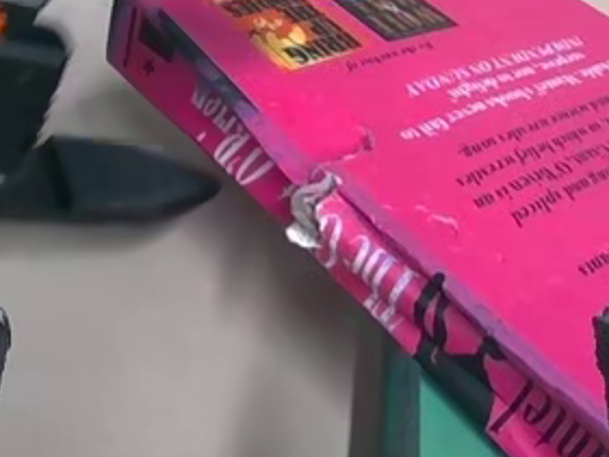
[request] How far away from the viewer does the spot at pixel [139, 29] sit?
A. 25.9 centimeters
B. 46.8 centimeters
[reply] A.
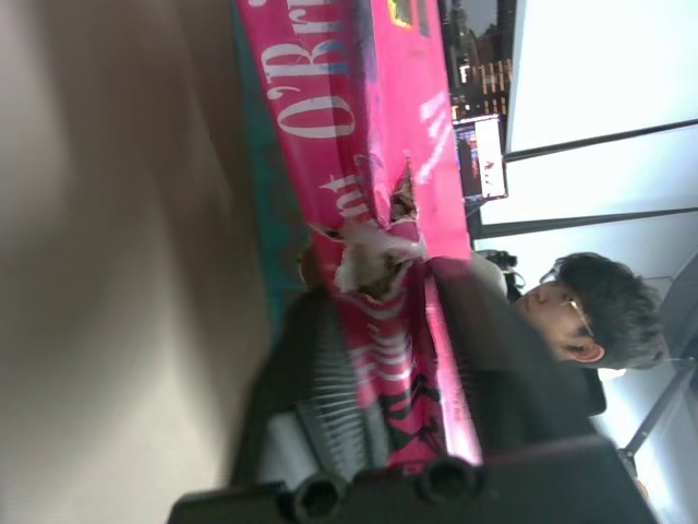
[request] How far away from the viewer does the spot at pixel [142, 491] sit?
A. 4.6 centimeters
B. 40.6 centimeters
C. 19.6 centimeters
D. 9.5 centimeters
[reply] D.
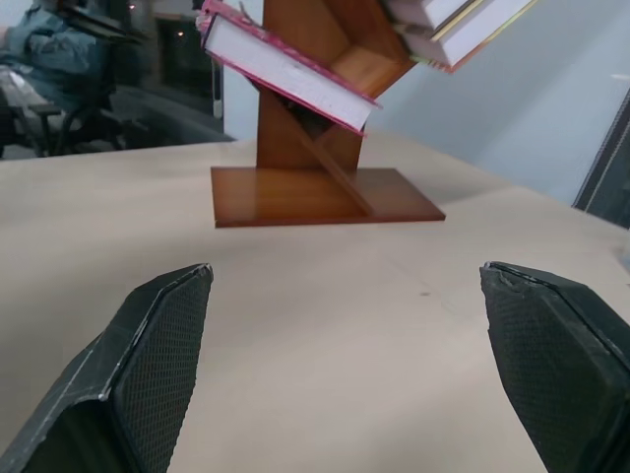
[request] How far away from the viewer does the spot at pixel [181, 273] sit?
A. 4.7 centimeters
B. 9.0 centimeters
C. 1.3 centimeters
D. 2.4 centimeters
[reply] B.
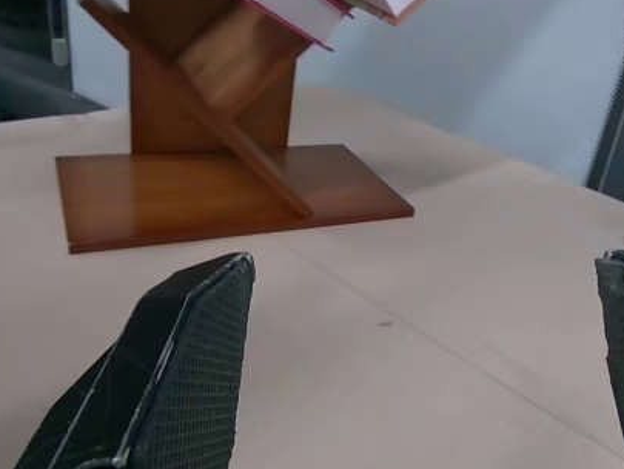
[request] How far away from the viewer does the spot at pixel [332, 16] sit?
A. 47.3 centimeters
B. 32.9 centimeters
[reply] A.
